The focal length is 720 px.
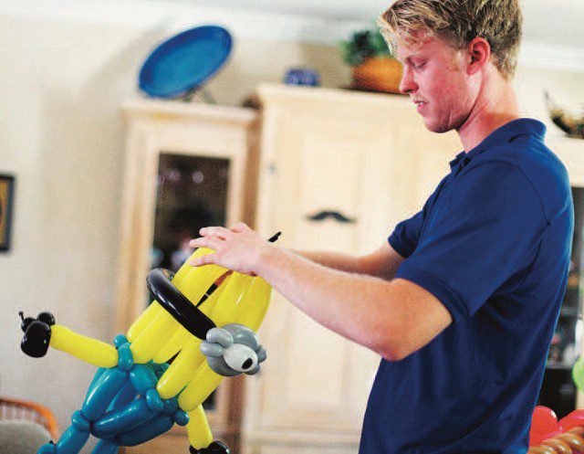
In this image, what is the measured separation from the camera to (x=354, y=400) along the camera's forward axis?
3.14 m

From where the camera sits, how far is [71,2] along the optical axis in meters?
3.54

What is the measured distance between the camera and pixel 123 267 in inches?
125

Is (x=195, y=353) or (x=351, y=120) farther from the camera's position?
(x=351, y=120)

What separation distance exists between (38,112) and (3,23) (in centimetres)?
46

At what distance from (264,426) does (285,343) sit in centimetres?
36

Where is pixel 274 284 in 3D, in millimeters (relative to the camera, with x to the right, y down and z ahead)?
(-23, 74, 932)

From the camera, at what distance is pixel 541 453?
1.31m

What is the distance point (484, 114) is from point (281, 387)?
7.25 feet

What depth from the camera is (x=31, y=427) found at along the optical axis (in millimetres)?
2318

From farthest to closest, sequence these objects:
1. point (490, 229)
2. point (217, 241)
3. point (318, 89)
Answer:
point (318, 89) > point (217, 241) > point (490, 229)

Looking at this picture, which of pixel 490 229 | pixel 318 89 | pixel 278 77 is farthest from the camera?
pixel 278 77

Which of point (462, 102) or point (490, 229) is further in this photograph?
point (462, 102)

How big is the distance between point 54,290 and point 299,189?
1.35 m

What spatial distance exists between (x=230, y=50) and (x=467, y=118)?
2.32 metres

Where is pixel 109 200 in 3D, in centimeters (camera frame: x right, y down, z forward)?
(-91, -13, 359)

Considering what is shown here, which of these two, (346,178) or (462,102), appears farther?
(346,178)

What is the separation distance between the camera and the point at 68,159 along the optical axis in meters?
3.58

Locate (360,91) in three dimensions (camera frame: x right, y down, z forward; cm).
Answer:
(31, -61, 328)

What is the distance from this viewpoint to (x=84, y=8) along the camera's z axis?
3.56 metres

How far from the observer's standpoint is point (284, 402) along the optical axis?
309 cm

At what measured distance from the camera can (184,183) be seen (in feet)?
10.8

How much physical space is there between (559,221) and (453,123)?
23 centimetres
